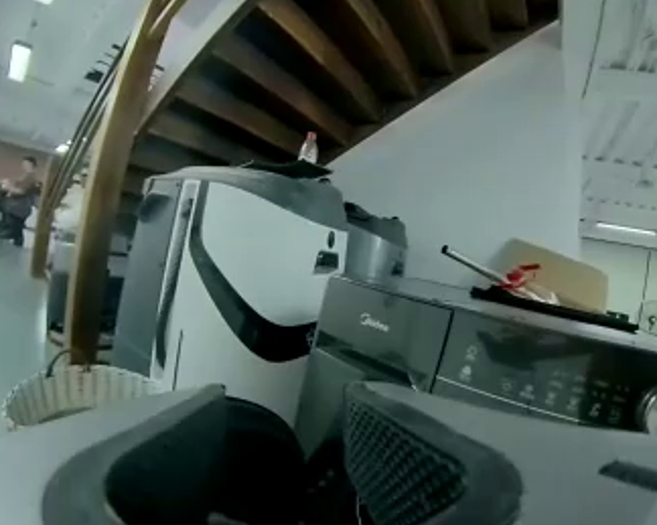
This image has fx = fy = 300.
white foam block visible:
no
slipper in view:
no
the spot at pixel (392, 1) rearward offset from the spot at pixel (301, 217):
0.353 metres
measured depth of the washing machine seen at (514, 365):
0.338 metres
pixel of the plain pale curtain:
not in frame
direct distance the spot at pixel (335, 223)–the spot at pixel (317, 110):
1.069 metres
